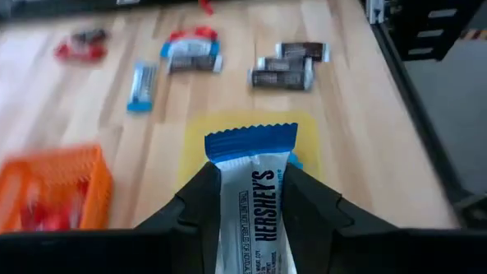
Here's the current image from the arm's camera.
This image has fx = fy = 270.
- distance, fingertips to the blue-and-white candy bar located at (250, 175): 0.014 m
